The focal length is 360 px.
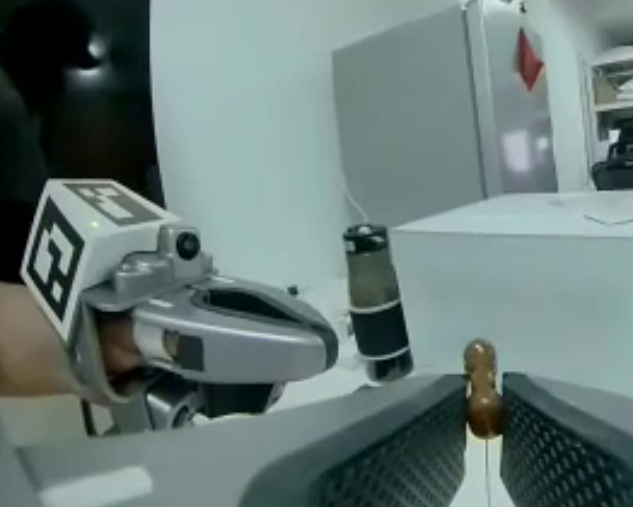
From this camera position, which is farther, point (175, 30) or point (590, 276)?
point (175, 30)

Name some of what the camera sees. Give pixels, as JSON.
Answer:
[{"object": "spoon", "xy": [484, 416]}]

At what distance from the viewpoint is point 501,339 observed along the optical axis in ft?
1.290

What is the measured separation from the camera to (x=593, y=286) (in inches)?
10.80

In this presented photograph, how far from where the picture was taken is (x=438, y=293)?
463mm

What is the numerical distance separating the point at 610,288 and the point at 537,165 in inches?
31.62

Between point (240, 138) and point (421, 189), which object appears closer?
point (421, 189)

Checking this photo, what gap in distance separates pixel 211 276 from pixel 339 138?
998 millimetres

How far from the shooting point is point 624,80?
2225 mm

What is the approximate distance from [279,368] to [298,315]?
0.120ft

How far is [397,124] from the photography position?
3.203ft

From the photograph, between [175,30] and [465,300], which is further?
[175,30]

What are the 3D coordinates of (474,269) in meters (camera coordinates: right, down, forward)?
(0.178, 0.022, 0.399)

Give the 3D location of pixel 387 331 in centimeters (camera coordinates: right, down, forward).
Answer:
(10.6, 12.5, 57.8)

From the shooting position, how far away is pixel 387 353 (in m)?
0.587

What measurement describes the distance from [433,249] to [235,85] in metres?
0.837

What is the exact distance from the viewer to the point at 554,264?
30.6 cm

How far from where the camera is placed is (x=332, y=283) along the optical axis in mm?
1205
